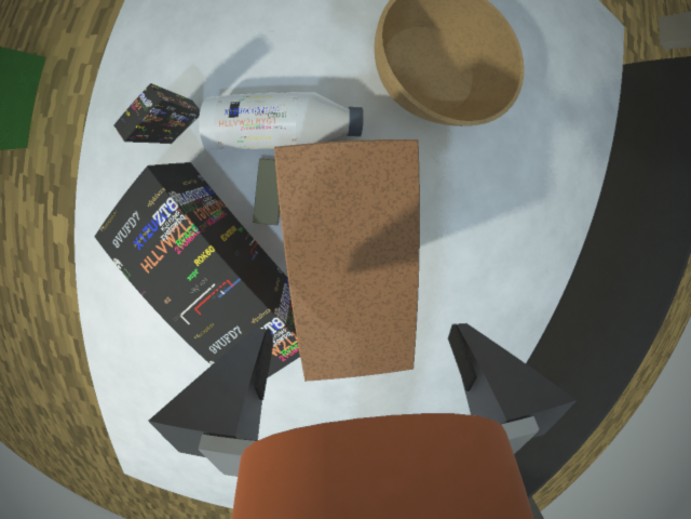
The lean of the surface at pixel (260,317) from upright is 90 degrees.
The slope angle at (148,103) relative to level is 1 degree.
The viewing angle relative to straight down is 19 degrees.
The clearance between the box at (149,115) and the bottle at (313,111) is 1.8 cm.
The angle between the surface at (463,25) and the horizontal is 75 degrees.
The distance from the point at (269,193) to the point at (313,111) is 10.1 cm.
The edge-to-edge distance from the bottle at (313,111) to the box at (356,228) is 0.5 cm.
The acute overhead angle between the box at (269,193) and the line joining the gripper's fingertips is 81 degrees.
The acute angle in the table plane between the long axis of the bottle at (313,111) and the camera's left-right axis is 2 degrees.
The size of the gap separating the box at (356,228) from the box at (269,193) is 1.5 cm.
